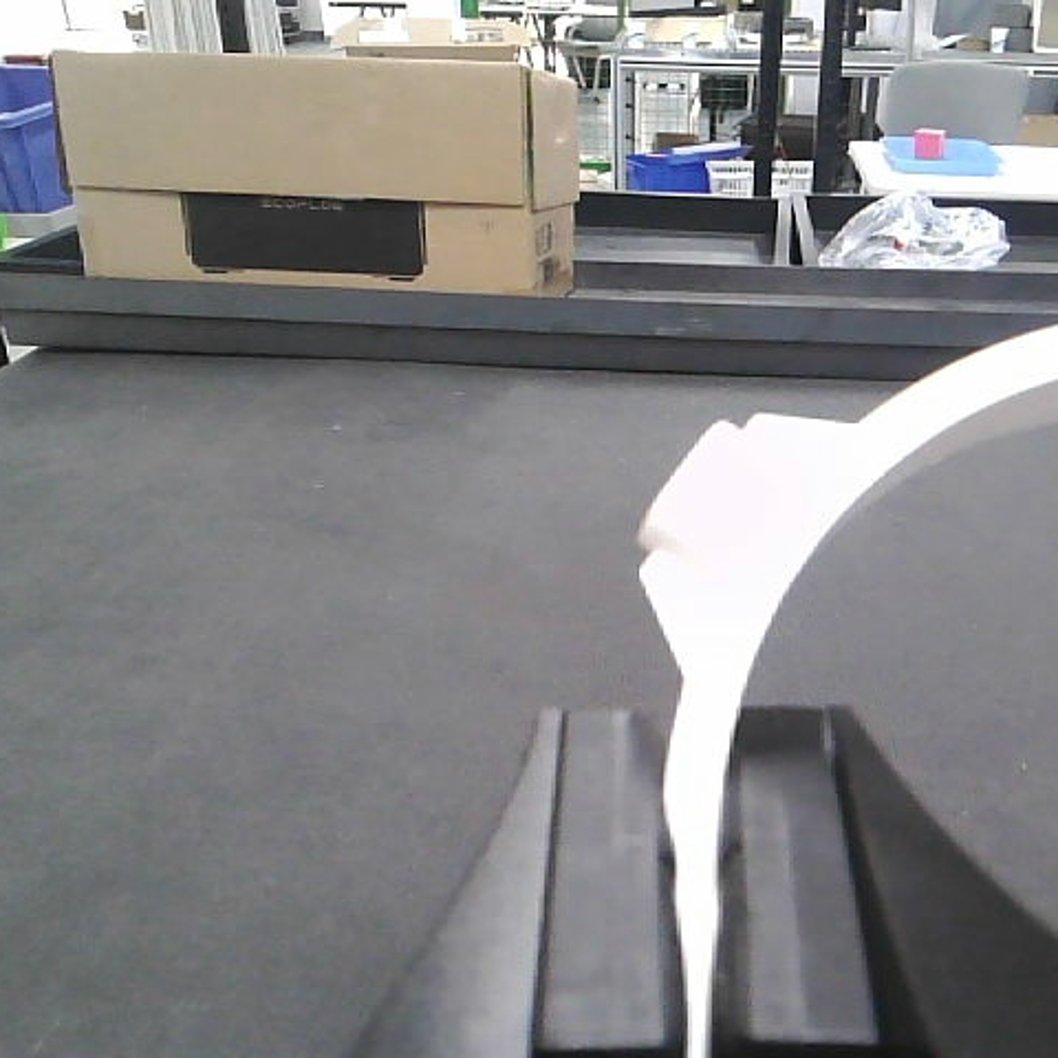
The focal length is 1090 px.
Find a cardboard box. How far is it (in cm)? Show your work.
Location: (298, 168)
Endpoints: (310, 283), (317, 58)
Size in the image = √((317 − 310)² + (283 − 58)²) = 225 px
Actual size ≈ 21.9 cm
Distance from the camera = focal length × actual size ÷ size in the image = 1090 × 21.9 ÷ 225 = 106.1 cm
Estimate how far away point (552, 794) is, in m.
0.094
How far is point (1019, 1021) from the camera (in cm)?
6.7
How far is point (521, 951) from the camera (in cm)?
7.9
